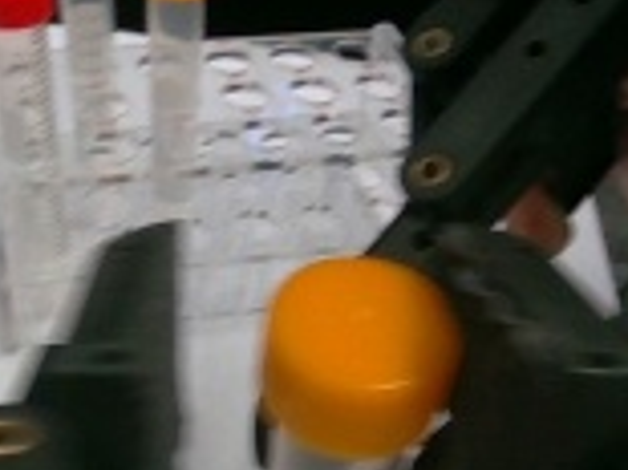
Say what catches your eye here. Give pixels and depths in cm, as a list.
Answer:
- orange cap (358, 358): 9.3 cm

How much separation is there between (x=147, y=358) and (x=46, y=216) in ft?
0.65

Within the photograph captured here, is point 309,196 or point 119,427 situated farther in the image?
point 309,196

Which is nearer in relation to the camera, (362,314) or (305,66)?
(362,314)

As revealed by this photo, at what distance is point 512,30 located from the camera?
0.14 m

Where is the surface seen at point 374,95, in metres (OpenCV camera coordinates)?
(0.020, -0.049, 0.315)

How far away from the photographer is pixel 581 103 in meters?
0.14

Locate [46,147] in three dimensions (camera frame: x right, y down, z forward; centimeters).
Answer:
(-7.9, -2.6, 25.4)

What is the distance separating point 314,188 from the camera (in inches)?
11.74

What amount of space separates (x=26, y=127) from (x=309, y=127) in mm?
94

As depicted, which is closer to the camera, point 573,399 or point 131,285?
point 573,399

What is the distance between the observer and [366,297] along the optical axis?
0.10 m

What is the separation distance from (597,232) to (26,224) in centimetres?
24.1

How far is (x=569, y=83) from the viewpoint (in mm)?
138

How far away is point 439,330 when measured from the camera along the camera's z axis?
97mm

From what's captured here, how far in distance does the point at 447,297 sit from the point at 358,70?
0.24m

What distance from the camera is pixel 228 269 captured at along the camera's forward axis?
310 mm

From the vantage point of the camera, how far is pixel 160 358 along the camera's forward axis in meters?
0.08
